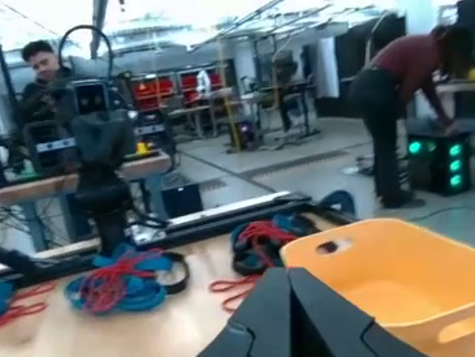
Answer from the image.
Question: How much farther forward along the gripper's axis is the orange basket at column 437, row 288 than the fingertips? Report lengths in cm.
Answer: 27.8 cm

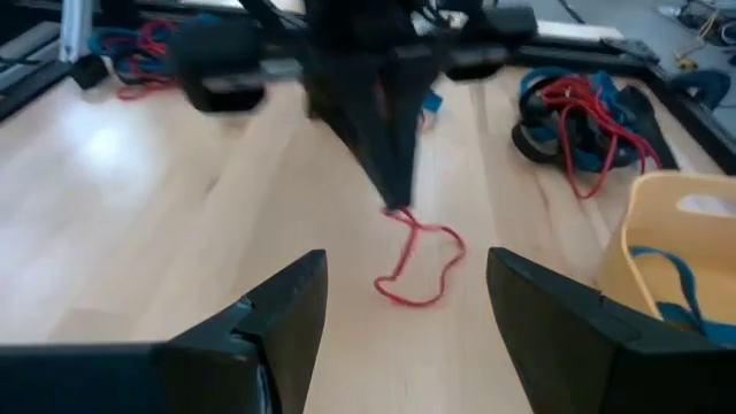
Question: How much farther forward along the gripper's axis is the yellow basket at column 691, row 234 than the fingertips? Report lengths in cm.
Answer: 13.6 cm

